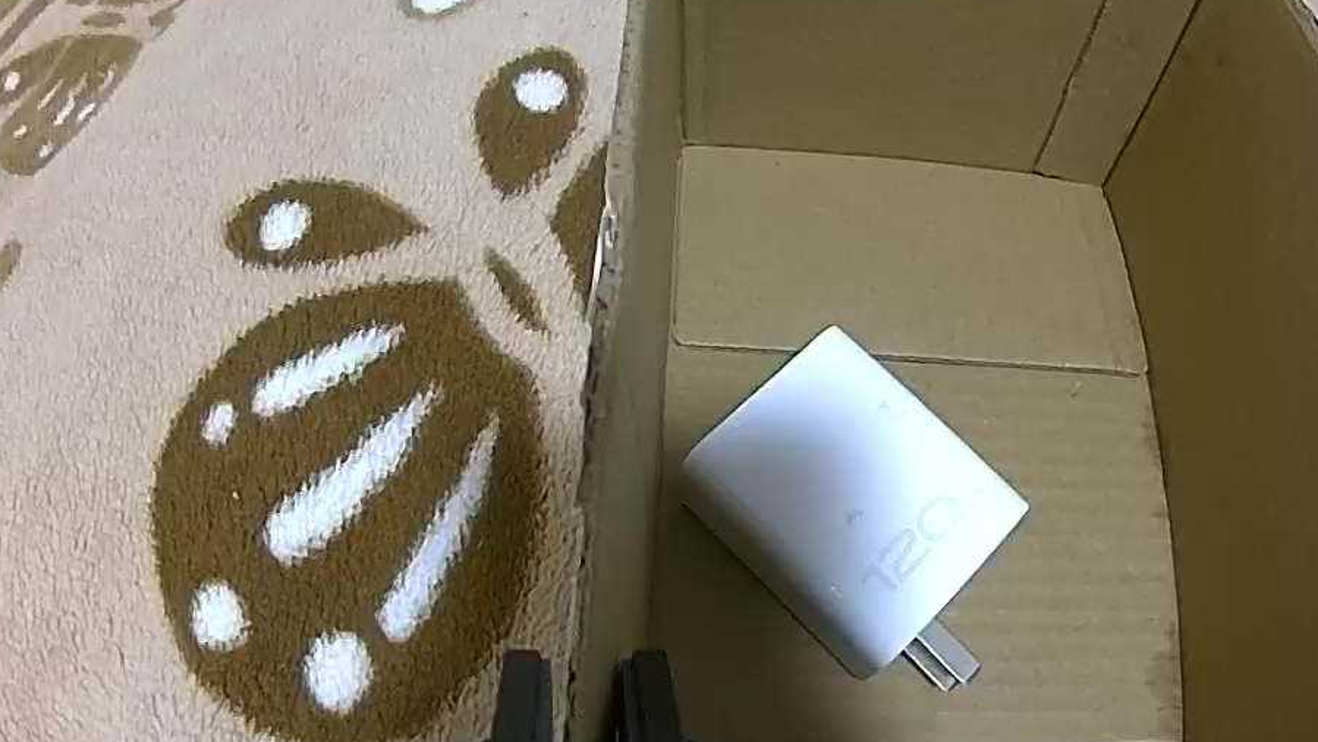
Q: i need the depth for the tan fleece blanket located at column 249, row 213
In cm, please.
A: around 27 cm
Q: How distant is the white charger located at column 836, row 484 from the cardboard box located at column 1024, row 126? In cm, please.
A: around 13 cm
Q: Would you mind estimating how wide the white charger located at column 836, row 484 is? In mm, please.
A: around 61 mm
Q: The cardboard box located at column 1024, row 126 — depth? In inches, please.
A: around 9 in
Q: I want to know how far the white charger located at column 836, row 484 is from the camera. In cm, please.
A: around 18 cm
